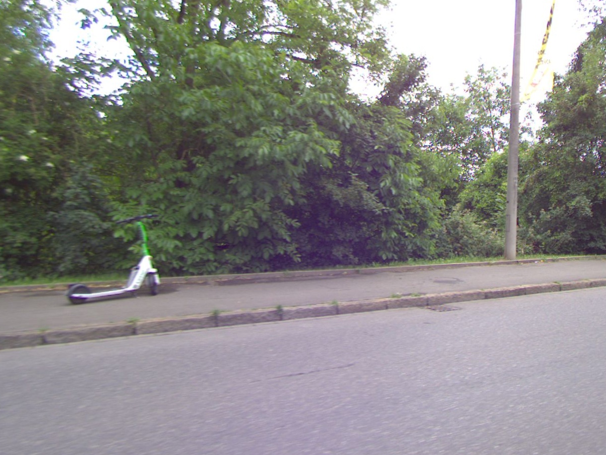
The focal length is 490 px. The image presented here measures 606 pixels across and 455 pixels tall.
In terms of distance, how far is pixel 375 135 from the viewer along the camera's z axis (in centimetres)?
1042

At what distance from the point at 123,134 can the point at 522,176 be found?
14795mm

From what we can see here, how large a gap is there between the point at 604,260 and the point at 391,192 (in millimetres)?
6232

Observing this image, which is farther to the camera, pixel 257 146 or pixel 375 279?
pixel 375 279

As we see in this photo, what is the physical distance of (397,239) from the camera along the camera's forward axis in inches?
454

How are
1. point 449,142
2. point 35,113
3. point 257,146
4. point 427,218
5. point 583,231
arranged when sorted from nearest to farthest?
1. point 257,146
2. point 35,113
3. point 427,218
4. point 583,231
5. point 449,142

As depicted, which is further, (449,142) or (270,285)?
(449,142)

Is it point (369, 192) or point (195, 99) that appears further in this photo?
point (369, 192)

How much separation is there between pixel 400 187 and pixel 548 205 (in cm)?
701

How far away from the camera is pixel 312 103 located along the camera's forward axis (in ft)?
33.4

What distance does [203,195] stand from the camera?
9764 millimetres

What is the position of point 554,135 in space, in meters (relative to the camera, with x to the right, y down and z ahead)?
(8.50, -2.96, 15.70)

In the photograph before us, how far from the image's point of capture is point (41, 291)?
25.7 feet

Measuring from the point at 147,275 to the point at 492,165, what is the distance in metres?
15.4

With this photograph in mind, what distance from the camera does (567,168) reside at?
15202 millimetres

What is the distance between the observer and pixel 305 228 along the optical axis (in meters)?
10.4

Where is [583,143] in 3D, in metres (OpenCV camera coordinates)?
(8.75, -2.51, 14.39)

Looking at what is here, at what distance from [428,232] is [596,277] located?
481 cm

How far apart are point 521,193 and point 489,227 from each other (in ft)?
5.23

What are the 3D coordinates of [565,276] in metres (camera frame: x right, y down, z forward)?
(5.47, 0.99, 9.75)

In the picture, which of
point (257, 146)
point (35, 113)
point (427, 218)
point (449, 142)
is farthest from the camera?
point (449, 142)

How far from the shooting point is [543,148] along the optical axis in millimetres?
16124

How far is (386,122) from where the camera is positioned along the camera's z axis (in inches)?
416
